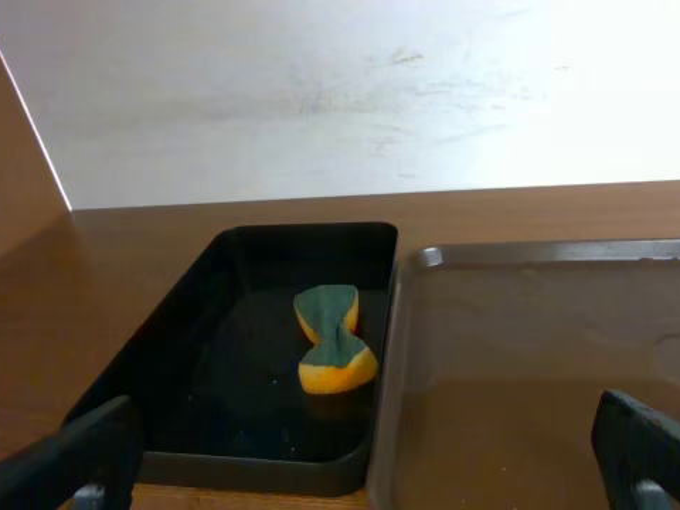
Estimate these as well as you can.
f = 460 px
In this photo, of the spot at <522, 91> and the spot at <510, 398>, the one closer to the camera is the spot at <510, 398>.
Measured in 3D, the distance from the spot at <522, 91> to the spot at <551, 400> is sixteen inches.
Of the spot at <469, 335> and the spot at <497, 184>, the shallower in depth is the spot at <469, 335>.
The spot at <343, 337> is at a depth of thirteen inches.
